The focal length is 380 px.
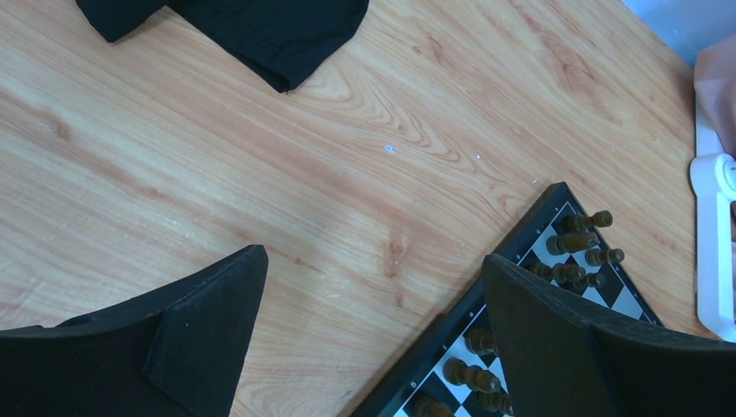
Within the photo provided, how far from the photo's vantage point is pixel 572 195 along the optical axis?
32.9 centimetres

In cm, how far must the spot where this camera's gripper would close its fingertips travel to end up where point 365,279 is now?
11.0

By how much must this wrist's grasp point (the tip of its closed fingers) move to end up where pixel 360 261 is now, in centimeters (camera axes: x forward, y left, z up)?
(10.7, 0.9, -1.5)

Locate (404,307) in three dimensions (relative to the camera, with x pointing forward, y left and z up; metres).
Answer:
(0.263, -0.021, -0.066)

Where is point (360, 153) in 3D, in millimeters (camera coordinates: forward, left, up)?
(272, 10, 43)

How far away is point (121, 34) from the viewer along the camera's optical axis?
0.714 ft

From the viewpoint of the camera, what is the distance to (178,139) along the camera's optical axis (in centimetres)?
22.5

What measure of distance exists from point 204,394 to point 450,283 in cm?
20.9

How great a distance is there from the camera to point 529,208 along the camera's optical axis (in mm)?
328

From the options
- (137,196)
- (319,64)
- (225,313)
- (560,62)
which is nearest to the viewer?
(225,313)

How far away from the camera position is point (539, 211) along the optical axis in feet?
1.02

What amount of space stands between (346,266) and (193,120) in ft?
0.44

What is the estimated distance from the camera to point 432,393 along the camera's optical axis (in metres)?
0.24

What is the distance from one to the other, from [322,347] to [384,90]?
192 mm

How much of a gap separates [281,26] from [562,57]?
0.29 metres

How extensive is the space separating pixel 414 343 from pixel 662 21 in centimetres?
51.5

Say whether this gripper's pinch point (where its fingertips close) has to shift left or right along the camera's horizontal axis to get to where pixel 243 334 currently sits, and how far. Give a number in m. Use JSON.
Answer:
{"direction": "left", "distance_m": 0.044}

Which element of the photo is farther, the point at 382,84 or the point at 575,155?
the point at 575,155

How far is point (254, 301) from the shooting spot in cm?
13.8

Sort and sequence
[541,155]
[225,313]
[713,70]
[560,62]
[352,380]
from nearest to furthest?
[225,313] < [352,380] < [541,155] < [560,62] < [713,70]

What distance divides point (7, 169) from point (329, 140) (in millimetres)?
175

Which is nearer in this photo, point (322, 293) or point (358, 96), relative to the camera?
point (322, 293)

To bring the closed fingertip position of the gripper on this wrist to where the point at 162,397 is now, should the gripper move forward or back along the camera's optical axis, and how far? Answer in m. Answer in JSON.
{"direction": "back", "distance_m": 0.070}

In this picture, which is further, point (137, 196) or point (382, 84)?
point (382, 84)

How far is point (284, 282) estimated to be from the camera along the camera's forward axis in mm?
234

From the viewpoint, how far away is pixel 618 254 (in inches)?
11.79

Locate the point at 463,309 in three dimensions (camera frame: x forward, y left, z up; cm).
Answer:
(26.3, -6.3, -6.8)
